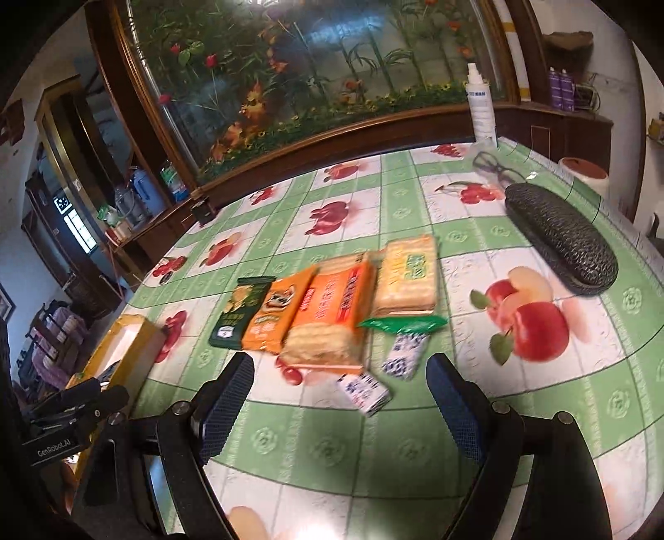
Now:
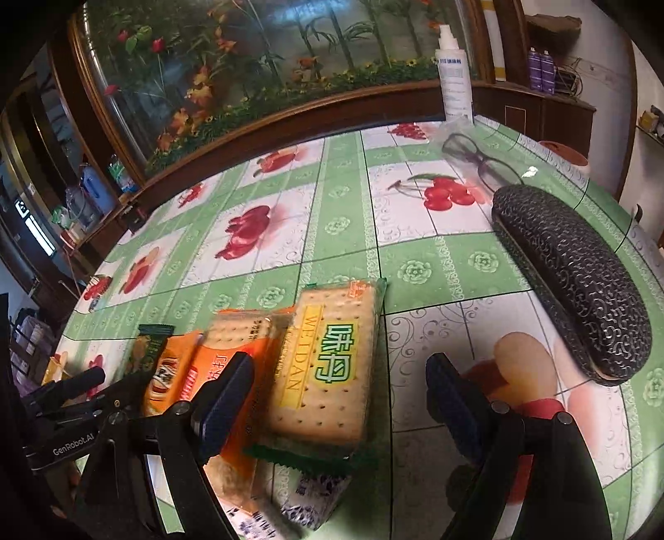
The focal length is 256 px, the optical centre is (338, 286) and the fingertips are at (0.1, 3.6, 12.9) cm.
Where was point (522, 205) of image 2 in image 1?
[521, 193]
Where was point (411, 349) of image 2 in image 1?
[457, 274]
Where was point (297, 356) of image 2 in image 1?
[392, 269]
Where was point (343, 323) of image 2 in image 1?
[418, 253]
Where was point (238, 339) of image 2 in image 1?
[347, 266]
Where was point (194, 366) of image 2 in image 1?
[311, 286]
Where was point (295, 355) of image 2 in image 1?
[391, 269]
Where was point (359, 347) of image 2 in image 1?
[429, 263]
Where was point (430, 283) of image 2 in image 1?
[467, 241]
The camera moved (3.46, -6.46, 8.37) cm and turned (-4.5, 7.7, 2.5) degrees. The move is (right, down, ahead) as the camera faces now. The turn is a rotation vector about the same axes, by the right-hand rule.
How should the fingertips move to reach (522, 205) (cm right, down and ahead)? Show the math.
Same point in image 1: (521, 193)
Lens distortion: too large to triangulate
Depth ≈ 12.3 cm
Right of the camera ≈ 11.4 cm
Down from the camera ≈ -5.0 cm
Offset = (right, down, depth) - fingertips = (11.4, -5.0, 12.3) - (0.1, 3.6, 12.9) = (11.3, -8.6, -0.6) cm
Between the fingers? no
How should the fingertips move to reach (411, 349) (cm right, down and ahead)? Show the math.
Same point in image 1: (457, 274)
Lens distortion: small
With the camera's turn undone = (457, 274) rotated by (4.5, -7.7, -2.5) degrees = (417, 251)
Disparity in y = 251 - 349 = -98 px
Pixels from centre = 251 - 286 = -35 px
Depth = (focal length × move down - pixels from centre × move ahead) / disparity = (256 × (-6.46) - (-35) × 8.37) / (-98) = (-1653.76 - (-292.95)) / (-98) = -1360.81 / (-98) = 13.9 cm
Right of the camera ≈ 4.1 cm
Down from the camera ≈ 3.6 cm
Offset = (right, down, depth) - fingertips = (4.1, 3.6, 13.9) - (0.1, 3.6, 12.9) = (4.0, 0.0, 1.0) cm
Between the fingers? maybe
